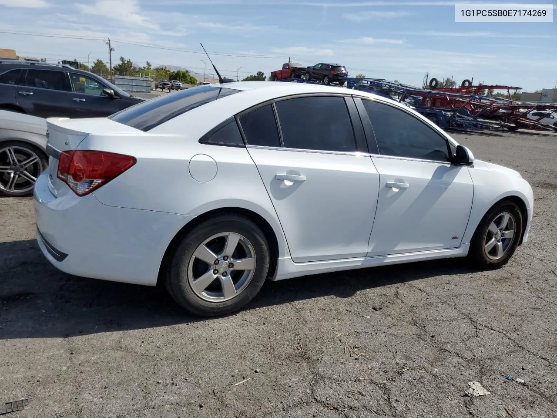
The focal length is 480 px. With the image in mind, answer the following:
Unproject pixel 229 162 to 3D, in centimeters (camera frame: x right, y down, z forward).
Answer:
(-33, -32, 324)

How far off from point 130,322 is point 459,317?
2499mm

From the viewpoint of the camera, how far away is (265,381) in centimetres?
278

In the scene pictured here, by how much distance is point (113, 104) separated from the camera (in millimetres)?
8875

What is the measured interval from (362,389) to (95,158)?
6.96 ft

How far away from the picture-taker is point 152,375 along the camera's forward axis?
2742 mm

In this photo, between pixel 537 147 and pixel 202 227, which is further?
pixel 537 147

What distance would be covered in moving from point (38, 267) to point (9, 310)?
793 mm

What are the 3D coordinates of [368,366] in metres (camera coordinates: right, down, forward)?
(0.56, 0.99, 3.00)

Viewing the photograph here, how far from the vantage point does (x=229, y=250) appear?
333 cm

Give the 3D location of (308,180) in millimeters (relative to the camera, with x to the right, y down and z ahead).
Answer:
(219, -209, 3523)

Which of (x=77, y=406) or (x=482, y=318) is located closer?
(x=77, y=406)

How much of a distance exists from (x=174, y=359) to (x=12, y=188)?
13.9 feet

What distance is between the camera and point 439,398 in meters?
2.76

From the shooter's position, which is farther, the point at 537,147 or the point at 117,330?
the point at 537,147

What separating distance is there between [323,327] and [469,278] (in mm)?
1934

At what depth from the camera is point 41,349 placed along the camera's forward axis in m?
2.91

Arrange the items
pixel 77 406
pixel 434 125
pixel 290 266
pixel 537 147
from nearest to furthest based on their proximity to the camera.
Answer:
1. pixel 77 406
2. pixel 290 266
3. pixel 434 125
4. pixel 537 147

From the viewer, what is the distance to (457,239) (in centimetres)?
453

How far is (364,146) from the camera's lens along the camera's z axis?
391 cm

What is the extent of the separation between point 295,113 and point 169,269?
1503 mm

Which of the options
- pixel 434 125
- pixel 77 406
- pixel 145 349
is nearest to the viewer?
pixel 77 406

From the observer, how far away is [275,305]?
3801 mm
